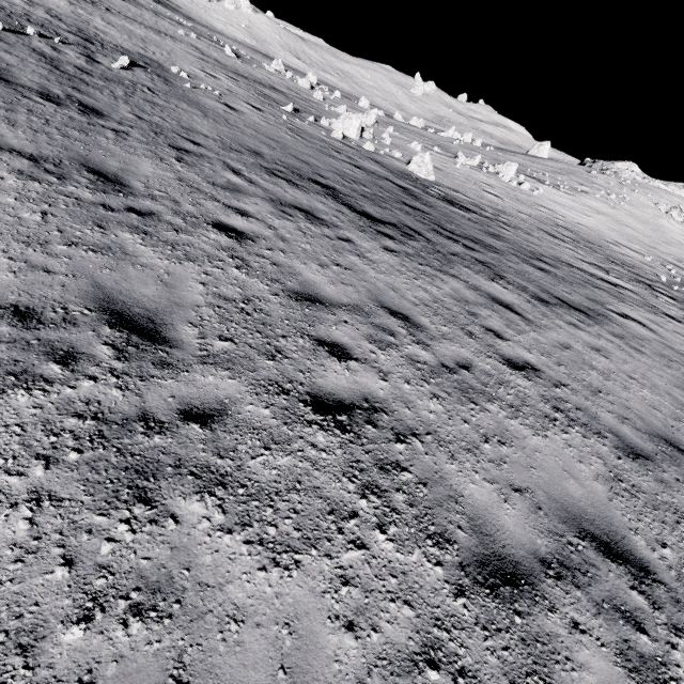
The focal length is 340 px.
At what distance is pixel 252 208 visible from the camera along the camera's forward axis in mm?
7328

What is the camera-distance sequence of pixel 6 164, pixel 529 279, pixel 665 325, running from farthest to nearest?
pixel 665 325 → pixel 529 279 → pixel 6 164

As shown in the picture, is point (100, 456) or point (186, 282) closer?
point (100, 456)

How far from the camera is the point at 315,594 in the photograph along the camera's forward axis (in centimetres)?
242

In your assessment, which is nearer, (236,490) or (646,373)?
(236,490)

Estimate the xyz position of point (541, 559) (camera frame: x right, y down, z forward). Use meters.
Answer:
(1.95, 2.12, 3.34)

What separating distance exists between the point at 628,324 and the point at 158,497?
15.0m

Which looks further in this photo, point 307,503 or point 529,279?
point 529,279

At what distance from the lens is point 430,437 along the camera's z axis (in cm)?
405

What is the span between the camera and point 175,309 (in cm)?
411

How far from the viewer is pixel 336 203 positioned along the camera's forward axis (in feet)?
32.6

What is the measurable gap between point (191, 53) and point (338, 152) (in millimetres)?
16447

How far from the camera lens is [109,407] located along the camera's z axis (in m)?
2.90

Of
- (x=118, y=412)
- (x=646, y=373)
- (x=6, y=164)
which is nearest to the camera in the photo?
(x=118, y=412)

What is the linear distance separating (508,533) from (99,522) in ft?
11.6

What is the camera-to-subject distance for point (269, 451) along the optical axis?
3.14 meters

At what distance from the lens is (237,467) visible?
9.57 ft

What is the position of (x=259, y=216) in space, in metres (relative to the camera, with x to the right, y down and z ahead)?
(-1.73, -2.63, 7.15)

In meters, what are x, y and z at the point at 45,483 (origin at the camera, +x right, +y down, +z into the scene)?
(-2.02, 0.97, 2.33)

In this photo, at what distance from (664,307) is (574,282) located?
673cm

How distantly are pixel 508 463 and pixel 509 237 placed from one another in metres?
14.5

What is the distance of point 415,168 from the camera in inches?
797

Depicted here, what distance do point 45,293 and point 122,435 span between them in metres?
1.99
